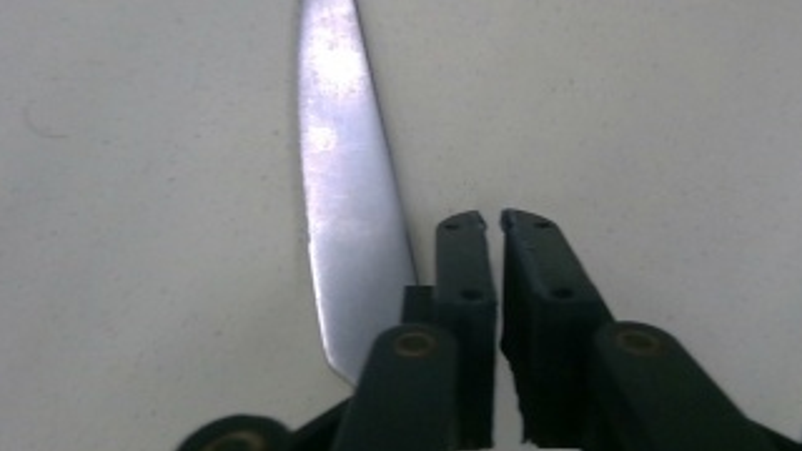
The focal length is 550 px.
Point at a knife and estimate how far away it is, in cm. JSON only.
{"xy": [357, 231], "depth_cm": 10.4}
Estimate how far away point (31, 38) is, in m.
0.112
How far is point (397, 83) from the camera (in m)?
0.123
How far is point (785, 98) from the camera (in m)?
0.139
